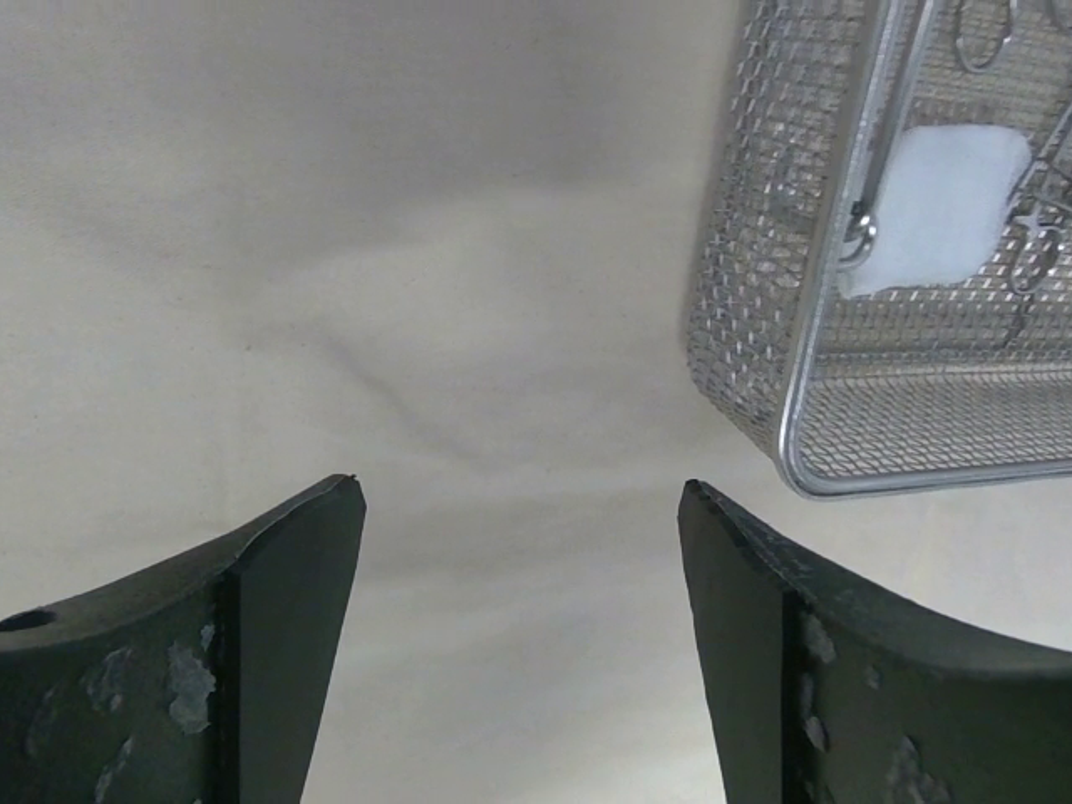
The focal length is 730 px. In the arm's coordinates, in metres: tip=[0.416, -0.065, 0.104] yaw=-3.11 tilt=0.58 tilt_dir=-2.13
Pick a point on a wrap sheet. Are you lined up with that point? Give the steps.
Wrap sheet: pixel (175, 252)
Going straight down, the gripper lands at: (434, 357)
Offset right in the picture ≈ -0.066 m
Offset up in the picture ≈ 0.037 m
Picture right, in the arm's axes = (cos(yaw), sin(yaw)) = (cos(-3.11), sin(-3.11)) = (-1.000, -0.032)
Picture up, in the arm's axes = (-sin(yaw), cos(yaw)) = (0.032, -1.000)
Move = offset right × picture right + offset up × picture up = -0.066 × (-1.000, -0.032) + 0.037 × (0.032, -1.000) = (0.067, -0.035) m
New position = tip + move = (0.416, -0.065) + (0.067, -0.035) = (0.483, -0.100) m
Length of the move = √(0.067² + (-0.035)²) = 0.076 m
Lined up (within 0.02 m)? 0.076 ≥ 0.02, so no
